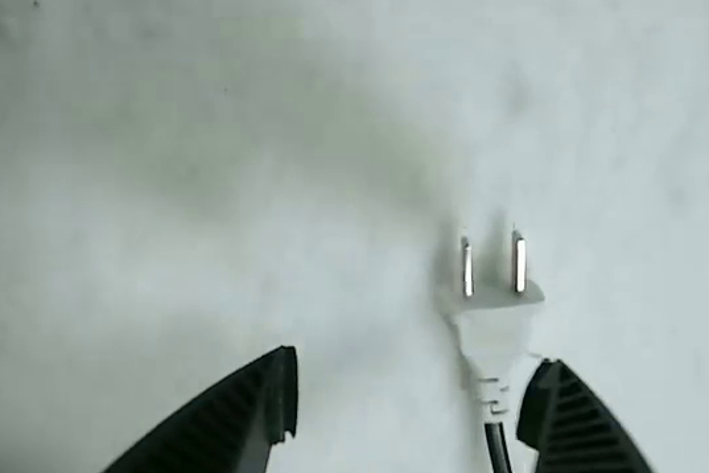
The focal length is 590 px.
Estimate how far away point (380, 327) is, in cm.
16.2
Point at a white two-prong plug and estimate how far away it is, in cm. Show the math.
Pixel: (490, 315)
Edge pixels: (458, 336), (537, 309)
Size in the image = sqrt((537 - 458)**2 + (336 - 309)**2) = 83 px
Physical size ~ 2.2 cm
Distance from the camera = focal length * physical size / size in the image = 590 * 2.2 / 83 = 15.6 cm
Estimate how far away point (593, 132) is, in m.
0.14
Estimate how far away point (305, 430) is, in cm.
17.7
